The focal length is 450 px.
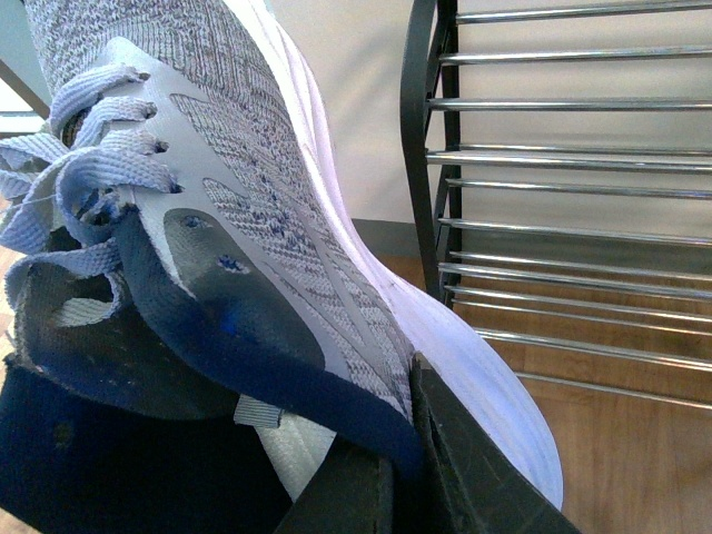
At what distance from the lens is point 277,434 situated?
84 mm

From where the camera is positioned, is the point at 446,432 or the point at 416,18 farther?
the point at 416,18

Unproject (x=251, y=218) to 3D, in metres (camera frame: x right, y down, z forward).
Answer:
(-0.020, -0.011, 0.085)

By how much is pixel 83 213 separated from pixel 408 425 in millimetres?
68

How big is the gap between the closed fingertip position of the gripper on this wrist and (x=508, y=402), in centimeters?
5.6

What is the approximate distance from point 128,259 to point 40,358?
0.030 meters

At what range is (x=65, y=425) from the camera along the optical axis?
9.5 cm

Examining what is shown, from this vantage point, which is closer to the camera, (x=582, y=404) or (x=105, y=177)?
(x=105, y=177)

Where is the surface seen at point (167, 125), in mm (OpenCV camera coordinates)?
(-38, -30, 90)

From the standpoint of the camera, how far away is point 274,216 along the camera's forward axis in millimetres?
91

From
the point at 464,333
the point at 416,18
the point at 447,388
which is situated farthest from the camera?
the point at 416,18

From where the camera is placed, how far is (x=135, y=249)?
0.072 meters

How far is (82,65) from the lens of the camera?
0.384 feet

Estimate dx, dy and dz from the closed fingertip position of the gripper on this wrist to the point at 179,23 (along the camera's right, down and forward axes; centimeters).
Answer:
(-5.7, -9.0, 1.9)

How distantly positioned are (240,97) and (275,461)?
0.301 feet

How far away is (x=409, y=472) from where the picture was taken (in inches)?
2.83

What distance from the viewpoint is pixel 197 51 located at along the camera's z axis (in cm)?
11.8

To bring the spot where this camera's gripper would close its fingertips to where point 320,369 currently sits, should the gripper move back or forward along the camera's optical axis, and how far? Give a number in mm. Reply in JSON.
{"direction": "back", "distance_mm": 33}

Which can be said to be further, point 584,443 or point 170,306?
point 584,443

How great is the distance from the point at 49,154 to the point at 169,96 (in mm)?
28

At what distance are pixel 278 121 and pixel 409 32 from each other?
25.8cm

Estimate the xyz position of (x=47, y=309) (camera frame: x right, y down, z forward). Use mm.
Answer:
(-59, 7, 84)

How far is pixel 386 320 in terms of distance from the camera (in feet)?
0.315

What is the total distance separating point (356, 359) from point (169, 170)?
4.7 centimetres

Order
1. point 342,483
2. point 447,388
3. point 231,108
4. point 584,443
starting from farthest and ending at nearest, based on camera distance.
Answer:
point 584,443 > point 231,108 > point 447,388 > point 342,483

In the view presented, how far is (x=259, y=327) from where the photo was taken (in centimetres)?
6.7

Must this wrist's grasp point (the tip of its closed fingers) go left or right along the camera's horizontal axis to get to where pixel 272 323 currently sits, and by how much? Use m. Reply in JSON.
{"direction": "left", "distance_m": 0.022}
